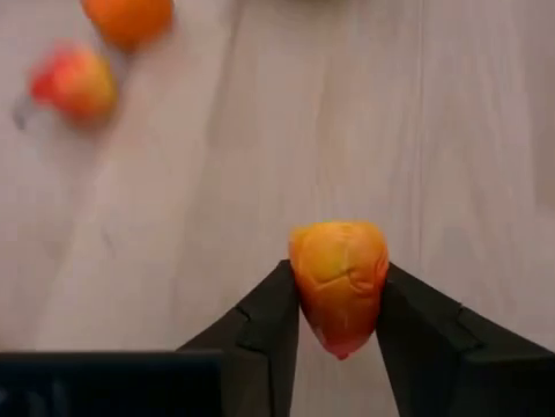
Question: Estimate the camera's range to the small orange-yellow fruit @ (338,272). (Unit: m) Return JSON.
Answer: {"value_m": 0.089}

Question: Estimate the camera's range to the spot at (119,312). (Unit: m) Return JSON.
Answer: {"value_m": 0.142}

Question: Estimate the camera's range to the spot at (333,160). (Unit: m) Return JSON.
Answer: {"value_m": 0.160}

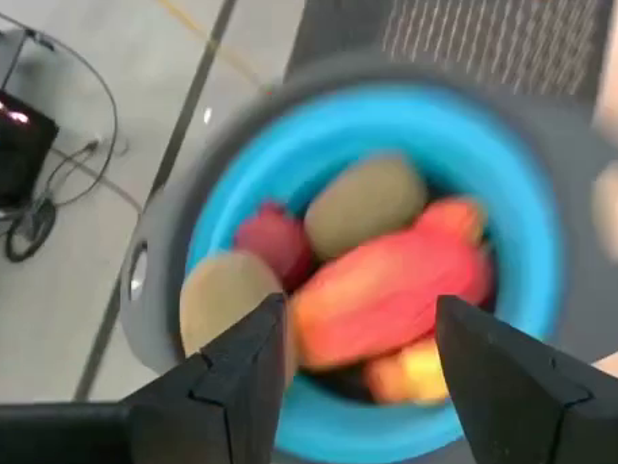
Question: Estimate the camera's range to the larger red-orange fruit @ (390,291). (Unit: m) Return JSON.
Answer: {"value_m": 0.196}

Question: Estimate the camera's range to the blue bowl @ (559,244). (Unit: m) Return JSON.
Answer: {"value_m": 0.163}

Question: Estimate the camera's range to the spot at (369,26). (Unit: m) Return JSON.
Answer: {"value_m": 0.325}

